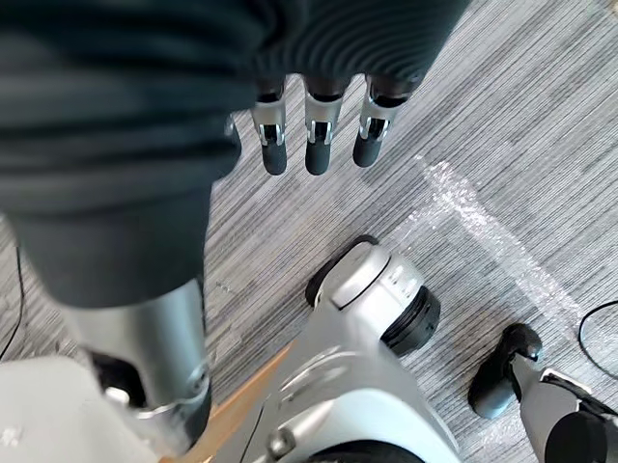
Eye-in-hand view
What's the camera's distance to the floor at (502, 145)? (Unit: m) 0.552 metres, roughly.
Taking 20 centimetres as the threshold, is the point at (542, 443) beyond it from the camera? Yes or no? Yes
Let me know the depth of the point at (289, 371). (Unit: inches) Looks like 8.4 inches.
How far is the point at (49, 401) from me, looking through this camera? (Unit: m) Roughly 0.573 metres from the viewpoint.
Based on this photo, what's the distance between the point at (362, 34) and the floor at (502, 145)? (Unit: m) Approximately 0.626 metres.
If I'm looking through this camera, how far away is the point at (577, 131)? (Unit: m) 0.532 metres or so.
